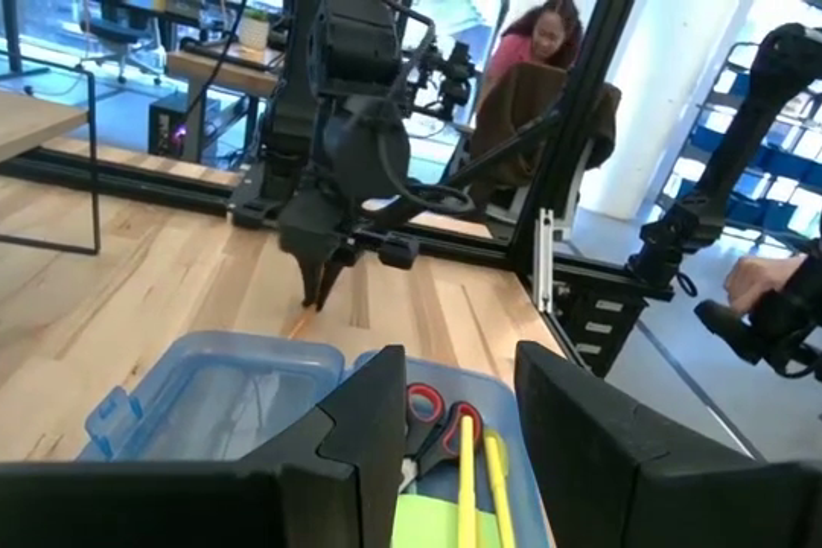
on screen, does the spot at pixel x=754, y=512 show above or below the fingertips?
below
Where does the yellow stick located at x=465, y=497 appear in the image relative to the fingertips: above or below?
below
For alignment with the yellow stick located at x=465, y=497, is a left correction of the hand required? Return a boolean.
false
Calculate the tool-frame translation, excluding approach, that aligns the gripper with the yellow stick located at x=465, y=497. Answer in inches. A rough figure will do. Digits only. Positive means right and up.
[1, -8]
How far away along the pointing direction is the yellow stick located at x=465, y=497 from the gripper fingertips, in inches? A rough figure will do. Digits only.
7
